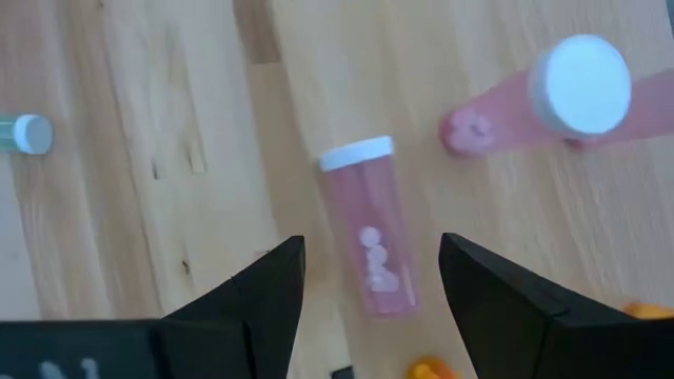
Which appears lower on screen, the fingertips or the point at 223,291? the point at 223,291
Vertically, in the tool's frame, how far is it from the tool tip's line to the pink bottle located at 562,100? up by 1.6 in
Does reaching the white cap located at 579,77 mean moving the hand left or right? right
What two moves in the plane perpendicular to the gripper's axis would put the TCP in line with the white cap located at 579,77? right by 4.1 in and up by 2.0 in
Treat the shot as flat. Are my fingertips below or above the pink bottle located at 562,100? below
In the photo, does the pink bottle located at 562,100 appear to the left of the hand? no
